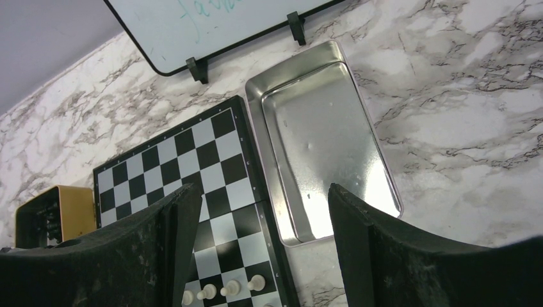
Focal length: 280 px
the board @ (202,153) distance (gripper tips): 231mm
